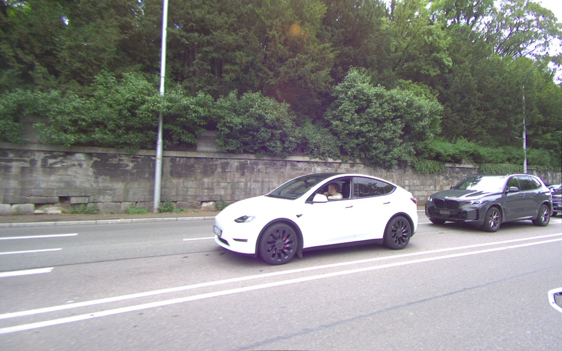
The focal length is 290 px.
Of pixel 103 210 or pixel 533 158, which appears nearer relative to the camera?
pixel 103 210

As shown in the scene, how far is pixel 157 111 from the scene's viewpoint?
10.2 metres

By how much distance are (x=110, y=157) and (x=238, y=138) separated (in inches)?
185

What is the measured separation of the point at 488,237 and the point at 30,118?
46.2ft

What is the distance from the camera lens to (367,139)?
48.3ft

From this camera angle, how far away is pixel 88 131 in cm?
979

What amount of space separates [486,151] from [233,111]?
17031mm

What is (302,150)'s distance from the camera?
13.6m

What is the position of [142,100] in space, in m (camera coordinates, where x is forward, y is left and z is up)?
(10.18, 4.98, 2.63)

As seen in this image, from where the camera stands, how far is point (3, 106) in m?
8.63

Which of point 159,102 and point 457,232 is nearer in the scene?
point 457,232

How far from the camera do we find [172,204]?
36.0ft

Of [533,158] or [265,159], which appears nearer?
[265,159]

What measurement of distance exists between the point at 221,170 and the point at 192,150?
1.38 metres

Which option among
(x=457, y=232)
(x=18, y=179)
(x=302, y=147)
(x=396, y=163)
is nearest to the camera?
(x=457, y=232)

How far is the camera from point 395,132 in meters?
15.0

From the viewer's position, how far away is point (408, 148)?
1589 cm

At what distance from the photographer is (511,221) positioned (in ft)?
34.0

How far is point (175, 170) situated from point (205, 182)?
121 cm

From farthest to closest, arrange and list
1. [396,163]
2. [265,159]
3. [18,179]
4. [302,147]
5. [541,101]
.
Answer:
1. [541,101]
2. [396,163]
3. [302,147]
4. [265,159]
5. [18,179]

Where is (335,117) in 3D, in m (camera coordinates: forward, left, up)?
(14.75, -2.67, 2.98)

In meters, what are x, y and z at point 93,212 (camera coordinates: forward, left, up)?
(9.88, 6.50, -1.14)

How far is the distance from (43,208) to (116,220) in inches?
109
